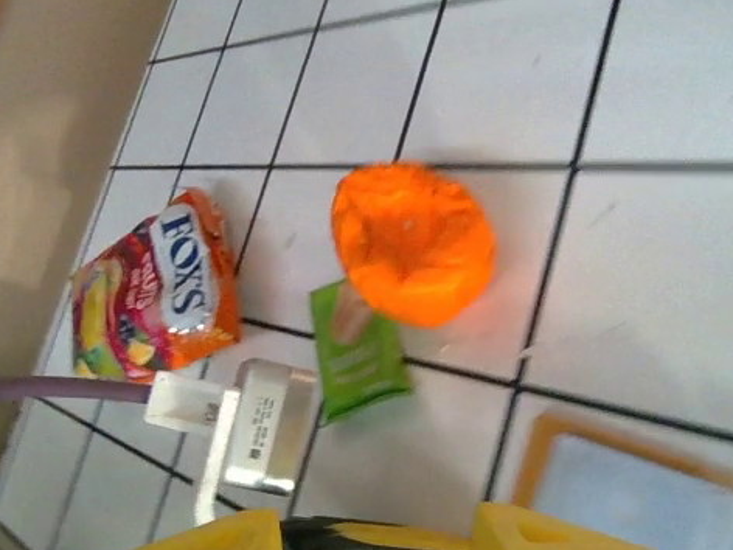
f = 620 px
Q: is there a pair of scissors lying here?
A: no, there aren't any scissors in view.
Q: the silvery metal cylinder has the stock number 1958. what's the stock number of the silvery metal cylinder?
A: its stock number is 1958.
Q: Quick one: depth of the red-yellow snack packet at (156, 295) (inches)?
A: 14.2 inches.
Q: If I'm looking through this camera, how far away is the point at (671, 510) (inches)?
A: 7.9 inches.
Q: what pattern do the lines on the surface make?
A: they're dark lines making a tile-like grid.
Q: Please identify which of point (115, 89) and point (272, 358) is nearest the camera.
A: Point (272, 358).
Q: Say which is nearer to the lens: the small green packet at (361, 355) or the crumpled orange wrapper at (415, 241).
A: The crumpled orange wrapper.
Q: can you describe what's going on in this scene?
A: a few small things are spread over a white surface, including a fox's fruits packet, a crinkly bright orange round thing and a green packet. there's also a silvery metal cylinder by a white connector and a purple cable, and part of an orange-framed object at the lower right. yellow gripper parts poke in along the bottom edge.
